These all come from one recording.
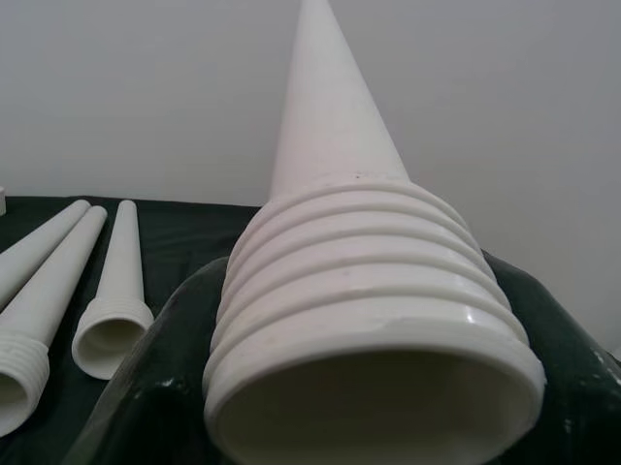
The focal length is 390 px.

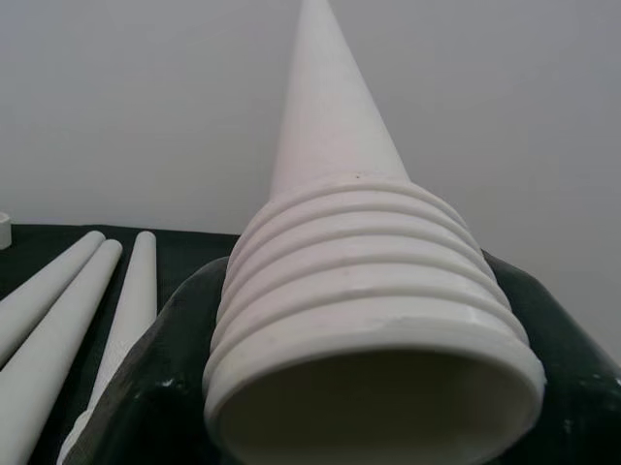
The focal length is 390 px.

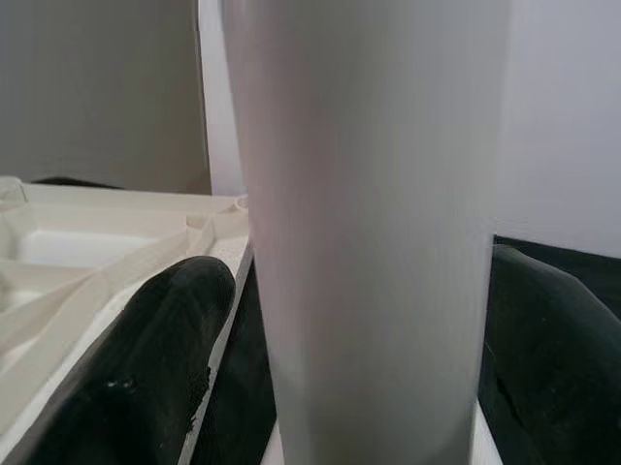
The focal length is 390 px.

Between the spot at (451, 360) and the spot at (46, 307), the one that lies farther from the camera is the spot at (46, 307).
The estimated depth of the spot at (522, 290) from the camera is 2.8 inches.
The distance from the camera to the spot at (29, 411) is 9.0 inches.
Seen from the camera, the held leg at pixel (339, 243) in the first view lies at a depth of 2.2 inches.
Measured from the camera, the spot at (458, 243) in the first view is 2.4 inches away.
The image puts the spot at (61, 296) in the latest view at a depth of 12.7 inches.
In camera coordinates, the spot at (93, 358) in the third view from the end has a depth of 10.5 inches.
